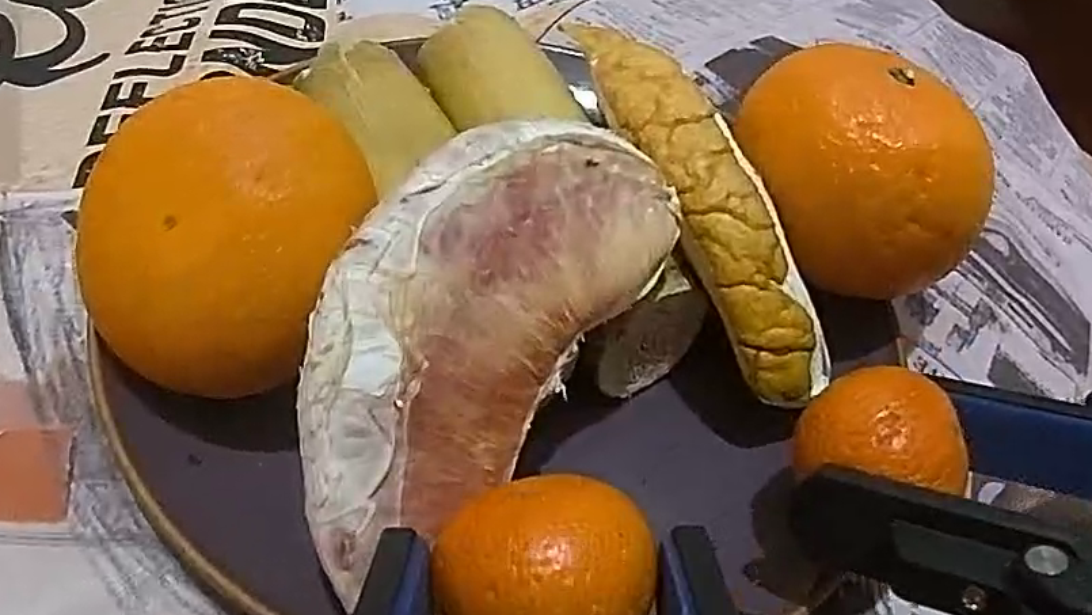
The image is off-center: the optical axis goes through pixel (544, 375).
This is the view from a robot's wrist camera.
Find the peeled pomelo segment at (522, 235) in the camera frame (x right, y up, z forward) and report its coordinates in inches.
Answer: (-0.2, 0.7, 5.8)
